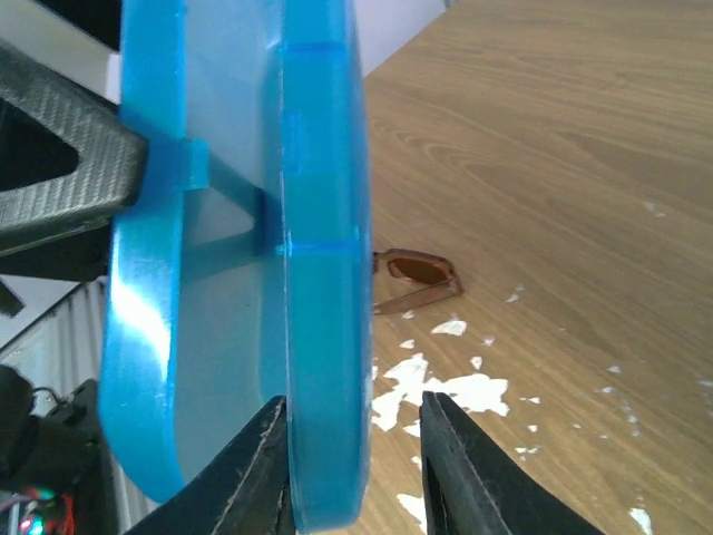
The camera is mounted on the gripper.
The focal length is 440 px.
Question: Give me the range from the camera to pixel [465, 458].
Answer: About 0.066m.

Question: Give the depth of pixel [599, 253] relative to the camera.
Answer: About 0.322m.

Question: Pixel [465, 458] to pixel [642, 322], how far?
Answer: About 0.272m.

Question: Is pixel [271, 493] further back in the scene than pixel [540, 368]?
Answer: Nope.

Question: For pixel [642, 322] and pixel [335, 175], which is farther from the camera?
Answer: Pixel [642, 322].

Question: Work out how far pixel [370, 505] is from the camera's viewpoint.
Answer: About 0.286m.

